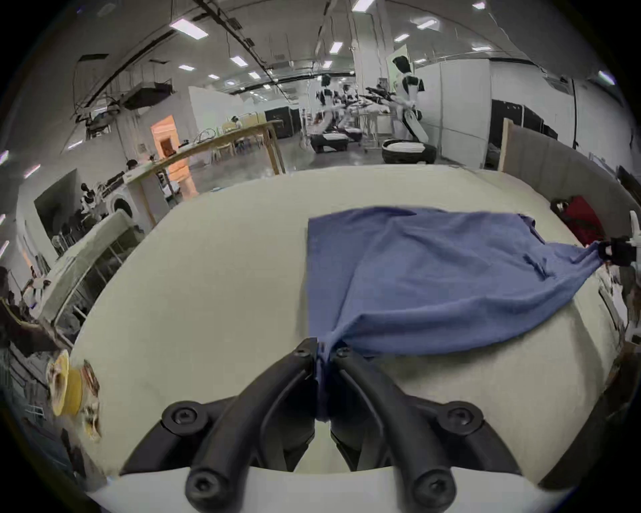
Of the spot at 314,310 and the spot at 301,215, the one farther from the camera is the spot at 301,215.
The spot at 449,315 is at a depth of 16.2cm.
Of the spot at 397,149 and the spot at 230,348, the shallower in depth is the spot at 230,348.
Between the spot at 320,141 and the spot at 393,219, the one closer to the camera is the spot at 393,219.
The distance separating the spot at 449,315 and the spot at 301,215 is roughly 40.9cm.
In the real scene, the spot at 393,219 and the spot at 230,348 are separated by 37.4cm, point to point.
